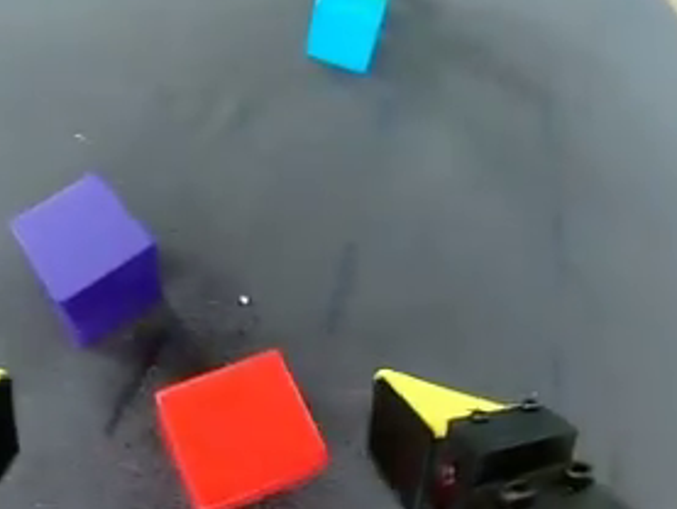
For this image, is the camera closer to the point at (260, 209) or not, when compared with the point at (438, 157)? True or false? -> True.
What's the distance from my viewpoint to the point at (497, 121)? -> Depth: 23.7 cm.
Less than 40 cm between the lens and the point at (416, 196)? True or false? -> True.
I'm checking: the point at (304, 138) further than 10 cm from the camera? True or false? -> True.
